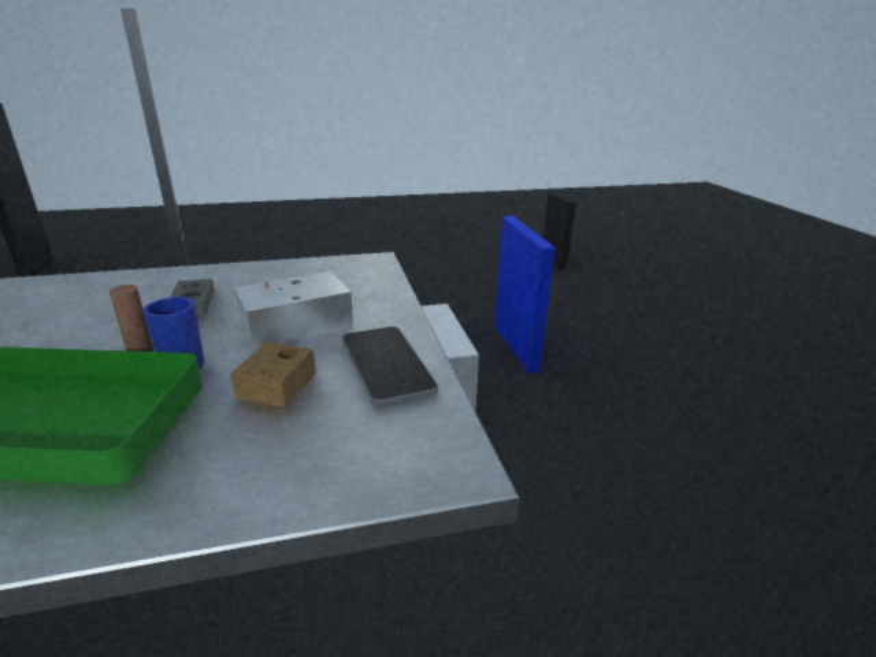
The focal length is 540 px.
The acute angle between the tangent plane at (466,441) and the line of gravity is 90 degrees.
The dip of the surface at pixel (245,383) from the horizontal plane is 90 degrees.
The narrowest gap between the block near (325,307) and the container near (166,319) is 51 millimeters.
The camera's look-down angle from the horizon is 28 degrees.
